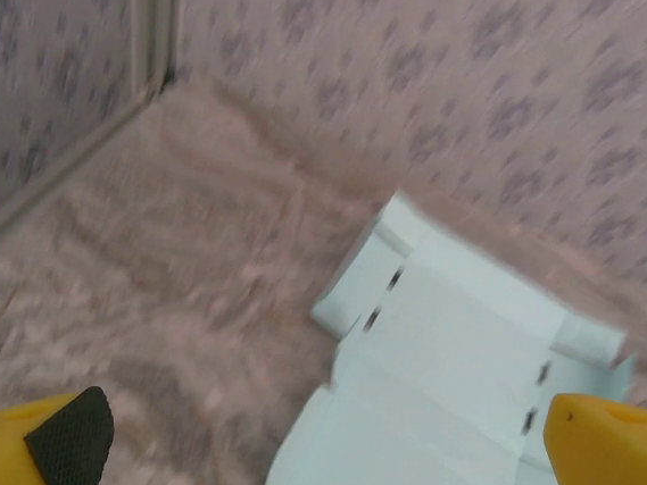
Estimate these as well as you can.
Question: please estimate depth for the point at (524, 335)
(A) 5.7in
(B) 27.1in
(C) 16.1in
(D) 9.5in
Answer: C

Question: Depth reading at the point at (288, 140)?
(A) 10.3in
(B) 18.8in
(C) 3.1in
(D) 5.7in
Answer: B

Question: Please determine how far apart the point at (524, 335) and the point at (448, 51) are.
(A) 5.1in
(B) 2.4in
(C) 1.2in
(D) 10.8in
Answer: D

Question: How distant is the point at (288, 140) from the point at (474, 99)?
(A) 12.5in
(B) 7.6in
(C) 20.5in
(D) 33.7in
Answer: B

Question: Which one's further back, the point at (234, 431) or the point at (474, 99)?
(A) the point at (474, 99)
(B) the point at (234, 431)
Answer: A

Question: Is the point at (448, 51) more than 8in from where the picture was taken?
(A) Yes
(B) No
Answer: A

Question: Could you estimate how far the point at (570, 467) is from the camera?
(A) 2.2in
(B) 1.5in
(C) 1.0in
(D) 3.3in
Answer: D

Question: what is distance between the point at (234, 431) and the point at (401, 34)
(A) 21.9in
(B) 14.6in
Answer: B

